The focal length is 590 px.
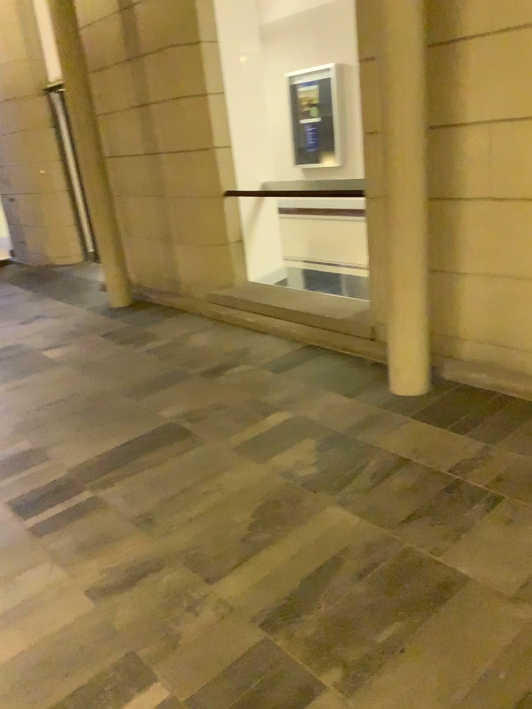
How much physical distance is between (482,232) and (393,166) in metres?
0.73

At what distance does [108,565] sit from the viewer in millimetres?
2129

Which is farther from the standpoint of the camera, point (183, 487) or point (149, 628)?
point (183, 487)

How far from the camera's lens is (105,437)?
308 cm

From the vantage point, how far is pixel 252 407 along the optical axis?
323 centimetres

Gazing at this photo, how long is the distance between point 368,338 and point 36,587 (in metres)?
2.49

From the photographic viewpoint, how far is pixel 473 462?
2.47 m

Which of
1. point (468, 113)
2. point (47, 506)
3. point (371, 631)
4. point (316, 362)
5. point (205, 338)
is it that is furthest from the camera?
point (205, 338)

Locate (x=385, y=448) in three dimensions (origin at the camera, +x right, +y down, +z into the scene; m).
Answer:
(0.54, 0.46, 2.67)

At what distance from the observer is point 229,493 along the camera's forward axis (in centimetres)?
247

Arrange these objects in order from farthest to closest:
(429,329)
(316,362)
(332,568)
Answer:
(316,362) > (429,329) > (332,568)

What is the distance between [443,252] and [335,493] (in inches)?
65.4

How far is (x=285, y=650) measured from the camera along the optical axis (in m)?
1.69

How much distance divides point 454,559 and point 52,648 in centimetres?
130

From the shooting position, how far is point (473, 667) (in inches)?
61.7

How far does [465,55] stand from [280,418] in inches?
80.5

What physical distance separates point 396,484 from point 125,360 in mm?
2379

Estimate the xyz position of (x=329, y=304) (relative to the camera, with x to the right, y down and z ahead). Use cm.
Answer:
(48, -31, 438)

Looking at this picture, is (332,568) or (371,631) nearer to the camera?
(371,631)

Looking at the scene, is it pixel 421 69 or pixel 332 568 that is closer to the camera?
pixel 332 568

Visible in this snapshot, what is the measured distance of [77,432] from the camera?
3186 millimetres

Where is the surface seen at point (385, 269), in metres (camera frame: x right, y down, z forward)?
(0.64, -0.41, 3.12)

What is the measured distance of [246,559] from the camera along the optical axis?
2068mm
